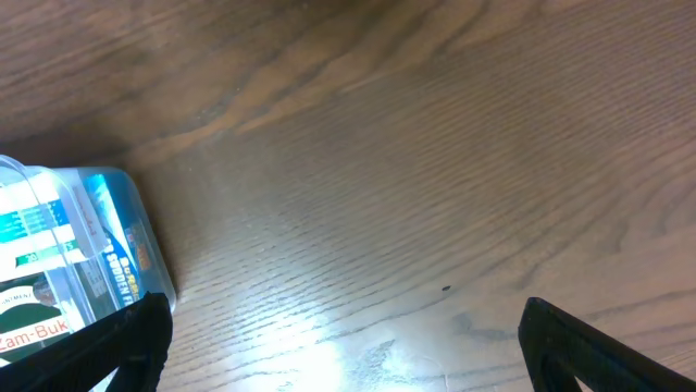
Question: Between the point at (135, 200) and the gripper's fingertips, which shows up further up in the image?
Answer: the point at (135, 200)

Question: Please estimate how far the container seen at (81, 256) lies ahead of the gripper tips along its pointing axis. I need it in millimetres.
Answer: 89

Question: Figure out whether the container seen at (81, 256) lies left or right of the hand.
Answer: left

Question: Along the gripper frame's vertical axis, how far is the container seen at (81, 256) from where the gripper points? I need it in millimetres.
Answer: down: 41

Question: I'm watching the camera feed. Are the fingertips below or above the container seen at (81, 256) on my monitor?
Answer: below

